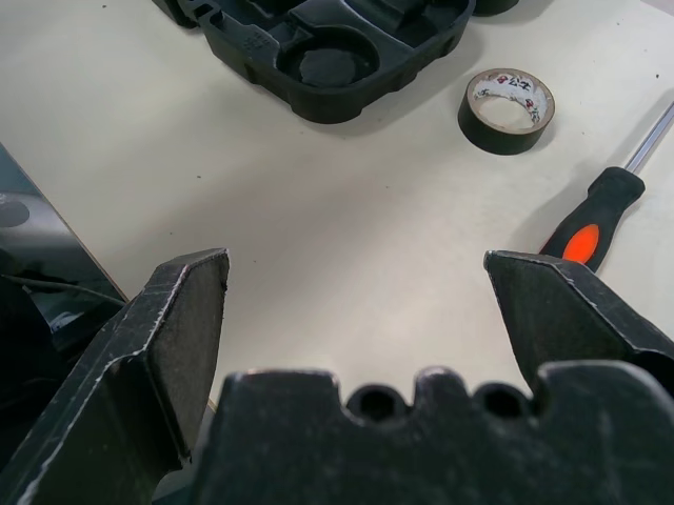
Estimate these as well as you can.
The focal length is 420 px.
- Point to a tape roll, then give the depth in cm.
- (507, 104), 24.3 centimetres
- How far is the spot at pixel (369, 74) from where the picture was taken?
- ~24.0 centimetres
- Judging from the image, how far is the spot at pixel (394, 187) from the spot at pixel (410, 198)?
- ~1.0 centimetres
